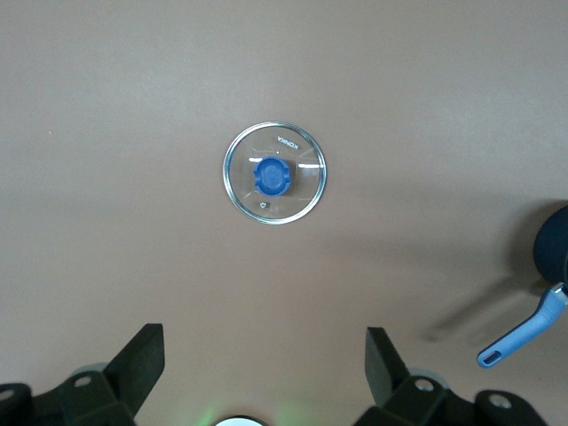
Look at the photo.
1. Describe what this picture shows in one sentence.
A round clear lid with a blue knob lies on a plain greyish-beige surface, with part of a blue pan at the right edge and two black gripper fingers at the bottom.
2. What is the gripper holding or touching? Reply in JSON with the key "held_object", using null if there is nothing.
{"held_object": null}
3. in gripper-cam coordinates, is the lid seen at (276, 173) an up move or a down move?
up
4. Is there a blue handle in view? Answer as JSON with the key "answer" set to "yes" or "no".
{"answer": "yes"}
